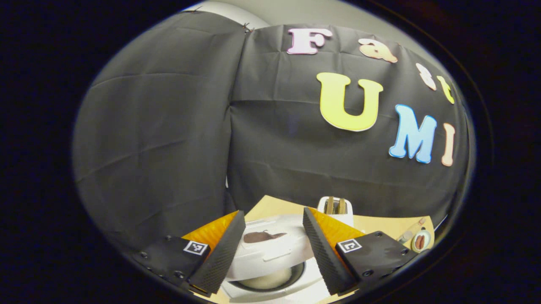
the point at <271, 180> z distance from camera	80 centimetres.
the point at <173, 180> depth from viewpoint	56 centimetres.
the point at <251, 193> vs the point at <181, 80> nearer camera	The point at <181, 80>.
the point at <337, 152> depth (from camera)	62 centimetres.
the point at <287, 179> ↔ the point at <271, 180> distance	10 centimetres.
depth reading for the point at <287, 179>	76 centimetres.
